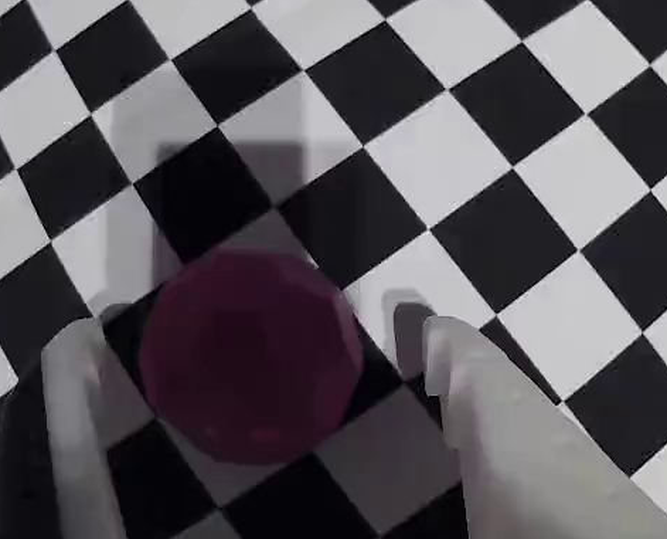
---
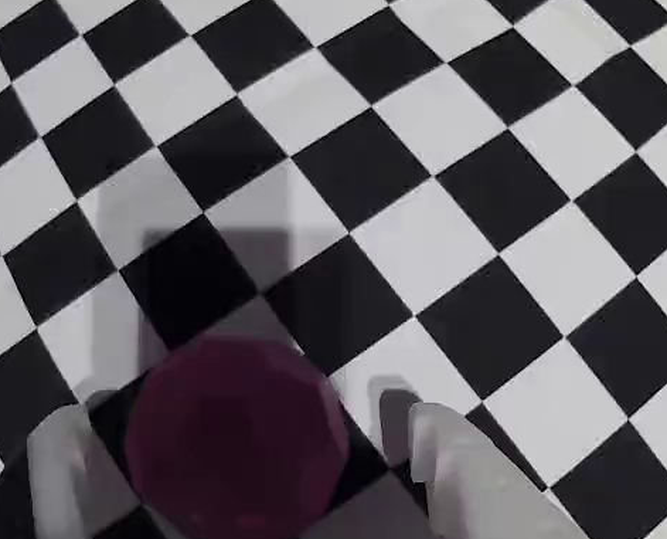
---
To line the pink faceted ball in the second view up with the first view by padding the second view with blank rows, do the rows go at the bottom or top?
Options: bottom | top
bottom
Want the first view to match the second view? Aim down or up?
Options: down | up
up
